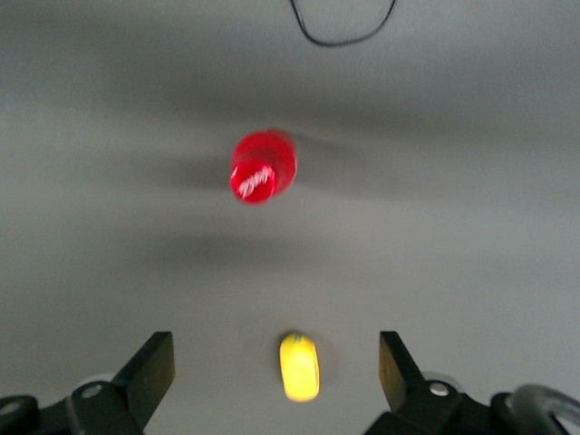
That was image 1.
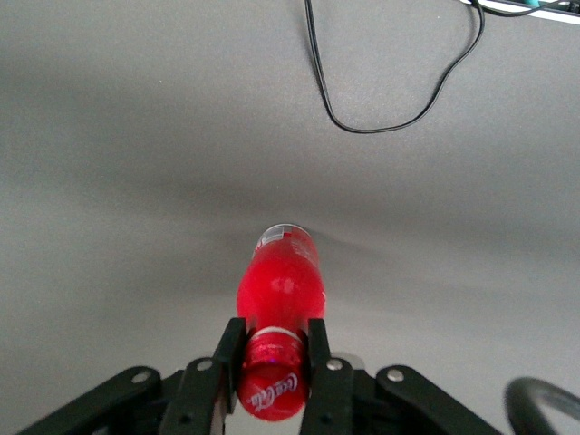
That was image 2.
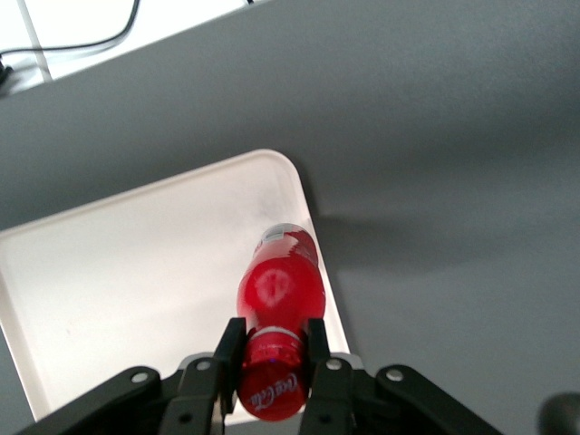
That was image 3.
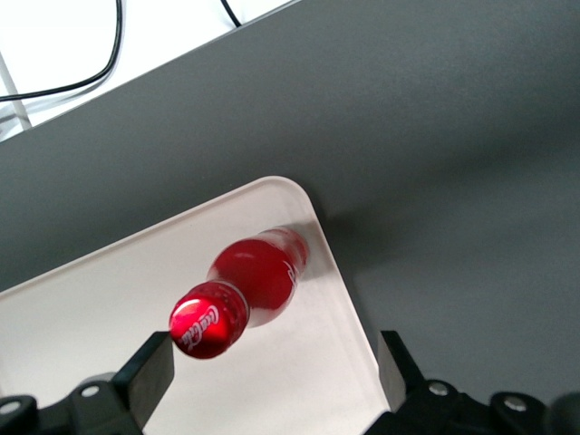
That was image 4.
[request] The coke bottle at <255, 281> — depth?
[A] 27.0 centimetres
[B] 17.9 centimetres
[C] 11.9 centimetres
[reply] [B]
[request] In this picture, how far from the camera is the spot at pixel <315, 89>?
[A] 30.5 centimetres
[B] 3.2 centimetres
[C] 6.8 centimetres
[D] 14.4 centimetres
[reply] [A]
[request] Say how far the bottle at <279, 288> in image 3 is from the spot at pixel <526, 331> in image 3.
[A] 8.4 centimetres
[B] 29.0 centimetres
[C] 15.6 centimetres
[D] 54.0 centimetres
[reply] [B]
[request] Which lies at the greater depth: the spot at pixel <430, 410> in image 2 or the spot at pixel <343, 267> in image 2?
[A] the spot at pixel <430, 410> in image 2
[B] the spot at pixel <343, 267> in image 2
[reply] [B]
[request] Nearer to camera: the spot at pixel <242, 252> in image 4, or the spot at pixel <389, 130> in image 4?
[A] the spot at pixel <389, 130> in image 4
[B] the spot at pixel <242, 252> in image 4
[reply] [B]
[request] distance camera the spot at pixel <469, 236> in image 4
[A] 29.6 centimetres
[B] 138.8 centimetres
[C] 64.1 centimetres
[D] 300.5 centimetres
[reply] [A]
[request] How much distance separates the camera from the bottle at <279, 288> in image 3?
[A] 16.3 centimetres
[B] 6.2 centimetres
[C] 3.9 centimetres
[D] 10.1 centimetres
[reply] [A]
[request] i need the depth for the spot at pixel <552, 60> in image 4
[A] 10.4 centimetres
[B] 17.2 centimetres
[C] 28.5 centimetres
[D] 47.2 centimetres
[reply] [C]
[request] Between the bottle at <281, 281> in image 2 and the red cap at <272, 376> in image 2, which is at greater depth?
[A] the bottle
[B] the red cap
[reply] [A]
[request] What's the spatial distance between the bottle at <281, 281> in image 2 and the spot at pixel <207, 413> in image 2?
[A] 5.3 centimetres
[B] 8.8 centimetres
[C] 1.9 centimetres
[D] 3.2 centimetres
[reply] [B]
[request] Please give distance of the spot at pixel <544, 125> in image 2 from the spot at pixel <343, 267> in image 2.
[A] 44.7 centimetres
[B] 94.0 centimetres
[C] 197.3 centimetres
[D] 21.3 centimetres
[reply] [D]
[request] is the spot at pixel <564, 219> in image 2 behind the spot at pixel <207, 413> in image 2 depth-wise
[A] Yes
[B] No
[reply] [A]
